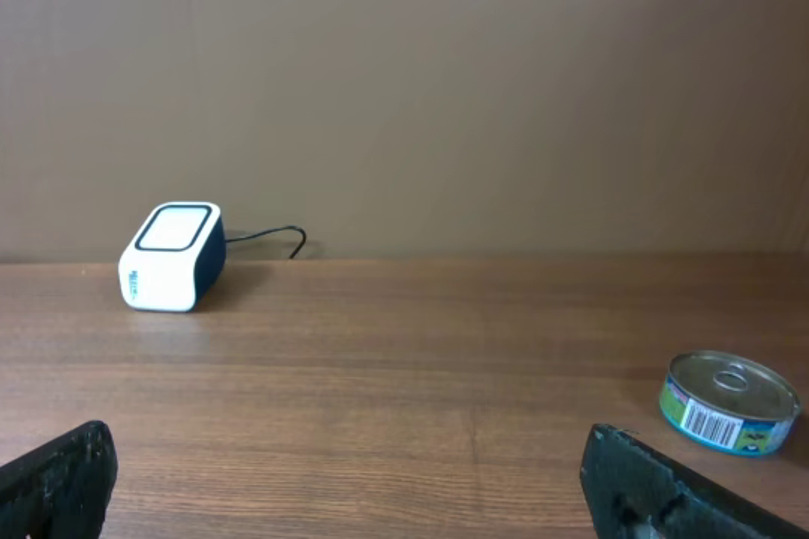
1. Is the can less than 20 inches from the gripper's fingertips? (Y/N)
Y
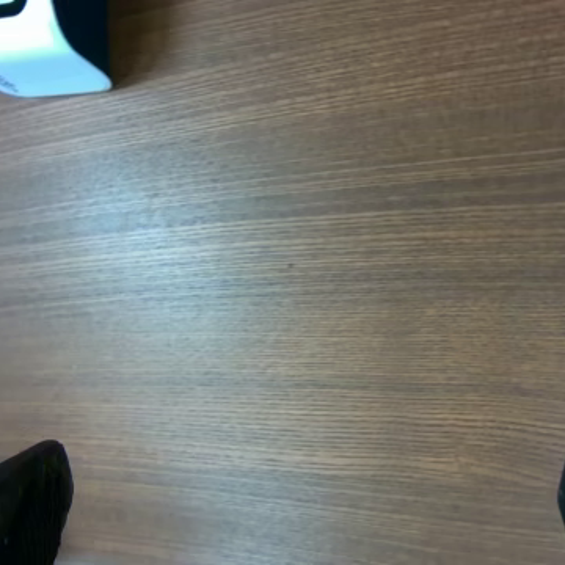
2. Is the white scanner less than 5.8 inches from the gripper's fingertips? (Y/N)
N
